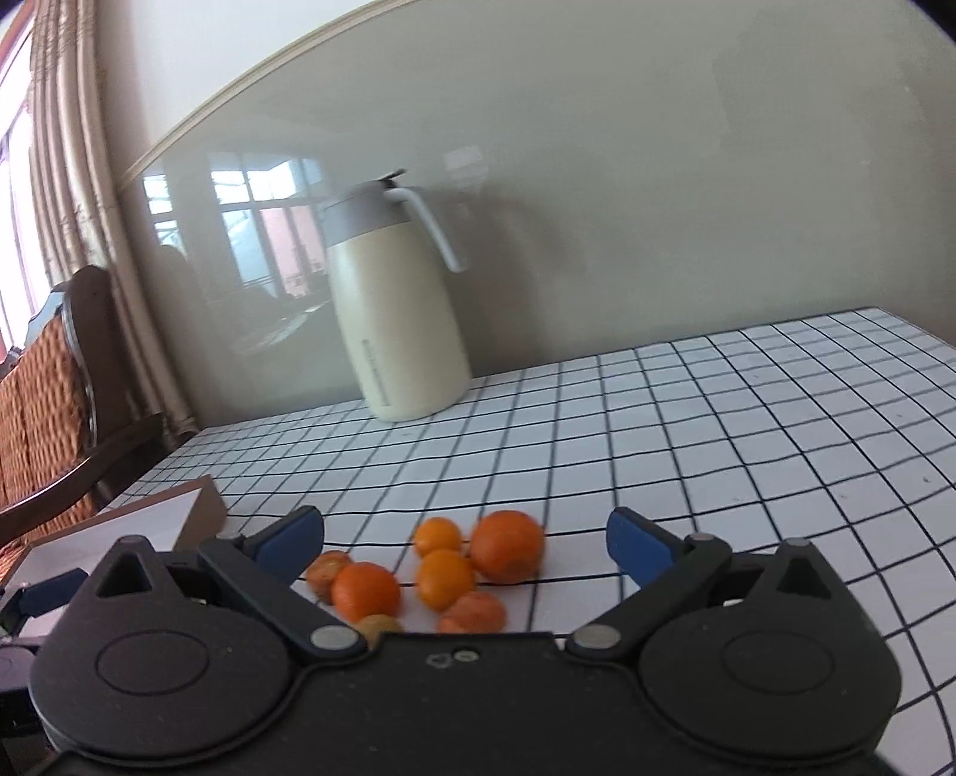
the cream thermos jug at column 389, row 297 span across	0.126 m
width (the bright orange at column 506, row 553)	0.039 m
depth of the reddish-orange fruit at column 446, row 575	0.223 m
